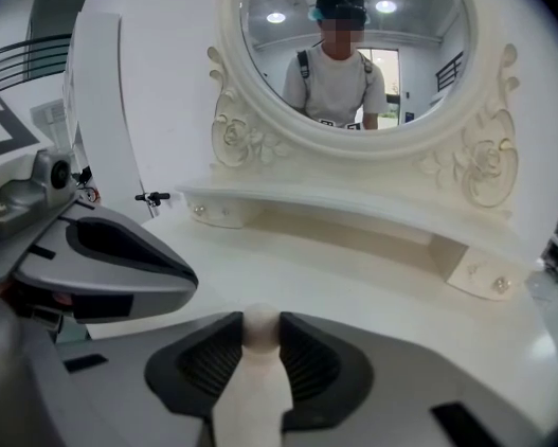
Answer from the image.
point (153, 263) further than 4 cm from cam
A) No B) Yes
B
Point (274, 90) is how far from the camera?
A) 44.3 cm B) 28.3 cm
B
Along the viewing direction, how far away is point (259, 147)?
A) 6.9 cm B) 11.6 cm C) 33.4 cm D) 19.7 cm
C
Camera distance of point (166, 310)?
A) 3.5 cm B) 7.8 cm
B
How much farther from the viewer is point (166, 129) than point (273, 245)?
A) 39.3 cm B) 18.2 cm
B
